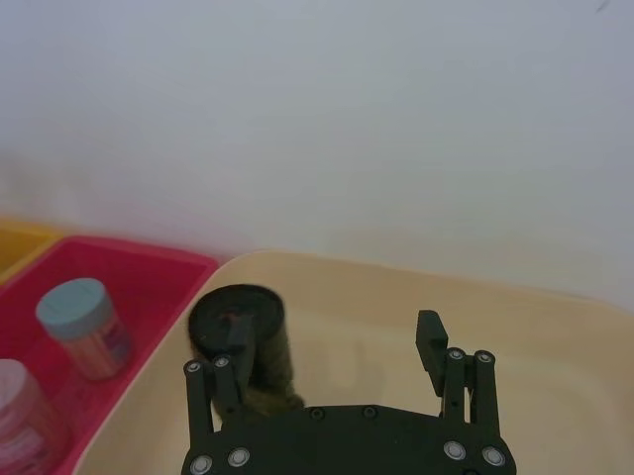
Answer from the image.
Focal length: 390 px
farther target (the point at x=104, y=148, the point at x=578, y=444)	point at x=104, y=148
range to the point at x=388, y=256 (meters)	0.300
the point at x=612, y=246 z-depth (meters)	0.236
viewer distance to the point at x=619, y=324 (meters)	0.252
